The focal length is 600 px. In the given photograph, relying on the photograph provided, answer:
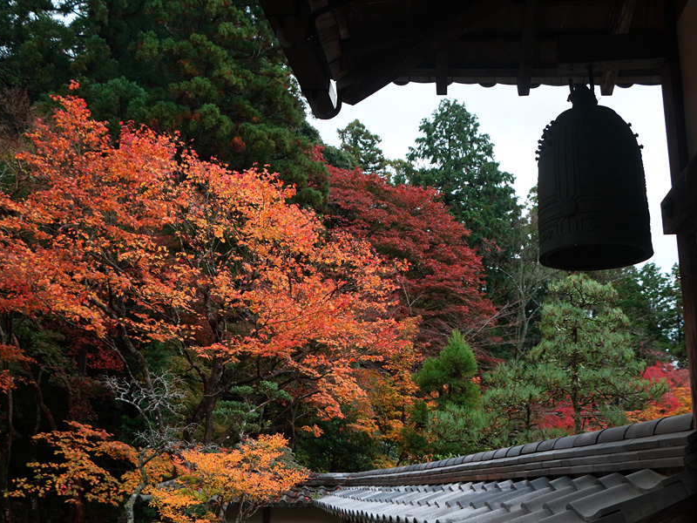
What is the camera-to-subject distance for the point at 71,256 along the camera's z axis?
31.8 ft

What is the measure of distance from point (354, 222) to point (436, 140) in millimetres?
7217

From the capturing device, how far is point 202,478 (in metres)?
8.50

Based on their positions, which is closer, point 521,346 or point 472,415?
point 472,415

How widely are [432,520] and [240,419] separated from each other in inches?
352

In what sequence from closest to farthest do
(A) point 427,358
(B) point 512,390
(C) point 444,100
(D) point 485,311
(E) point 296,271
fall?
(B) point 512,390, (E) point 296,271, (A) point 427,358, (D) point 485,311, (C) point 444,100

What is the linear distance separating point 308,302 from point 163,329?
2.61 meters

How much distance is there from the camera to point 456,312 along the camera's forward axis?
16.8 m

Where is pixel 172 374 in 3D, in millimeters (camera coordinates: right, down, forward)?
(-3456, 2221, 11802)

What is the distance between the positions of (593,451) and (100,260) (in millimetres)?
9899

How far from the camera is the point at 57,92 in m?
14.2

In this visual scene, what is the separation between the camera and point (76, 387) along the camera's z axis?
39.6ft

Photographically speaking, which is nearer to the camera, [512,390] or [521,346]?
[512,390]

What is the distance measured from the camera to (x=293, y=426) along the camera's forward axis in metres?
12.9

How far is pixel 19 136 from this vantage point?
38.3 ft

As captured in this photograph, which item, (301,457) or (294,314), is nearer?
(294,314)

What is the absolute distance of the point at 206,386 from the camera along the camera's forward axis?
1055 centimetres

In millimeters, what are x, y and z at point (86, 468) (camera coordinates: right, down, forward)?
(-4505, 3561, 10324)

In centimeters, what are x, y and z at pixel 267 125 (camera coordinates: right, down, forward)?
(-198, -332, 1460)

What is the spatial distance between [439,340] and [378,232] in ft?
11.6

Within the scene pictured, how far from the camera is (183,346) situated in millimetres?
10423

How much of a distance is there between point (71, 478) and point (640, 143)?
460 inches

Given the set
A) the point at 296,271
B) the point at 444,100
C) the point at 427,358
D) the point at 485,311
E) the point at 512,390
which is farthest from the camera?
the point at 444,100
